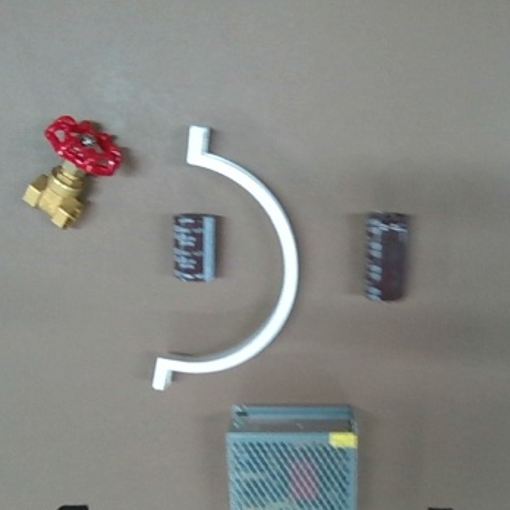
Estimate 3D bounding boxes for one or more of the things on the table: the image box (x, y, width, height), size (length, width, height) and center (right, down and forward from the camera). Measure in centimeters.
1. brass valve: [23, 116, 99, 113], [7.2, 4.7, 4.8], [-12.9, -5.7, 41.4] cm
2. black cylindrical capacitor: [174, 214, 43, 67], [4.4, 2.6, 2.8], [-4.2, -0.6, 42.4] cm

